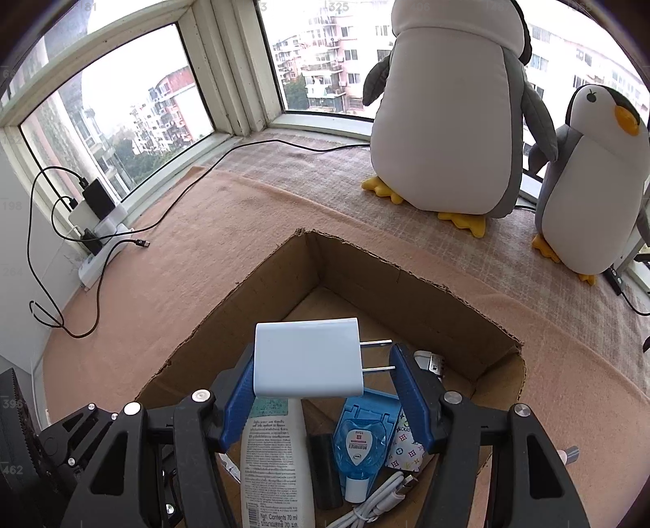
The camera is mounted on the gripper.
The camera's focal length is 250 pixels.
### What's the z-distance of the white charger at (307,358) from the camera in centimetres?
The camera is separated from the white charger at (307,358) by 10.1 cm.

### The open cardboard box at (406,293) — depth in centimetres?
From the viewpoint of this photo, the open cardboard box at (406,293) is 14.8 cm away.

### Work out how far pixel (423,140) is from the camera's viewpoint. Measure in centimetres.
The range from the camera to pixel (423,140) is 19.5 cm.

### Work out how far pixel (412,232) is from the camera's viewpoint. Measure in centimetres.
The camera's distance to pixel (412,232) comes out to 24.3 cm.

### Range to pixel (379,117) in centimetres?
The photo places pixel (379,117) at a depth of 22.2 cm.

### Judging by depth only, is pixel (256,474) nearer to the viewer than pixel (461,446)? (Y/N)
N

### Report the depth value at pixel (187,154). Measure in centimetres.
The range from the camera to pixel (187,154) is 41.9 cm.

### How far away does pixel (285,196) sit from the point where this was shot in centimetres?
Relative to the camera, pixel (285,196) sits at a depth of 29.7 cm.

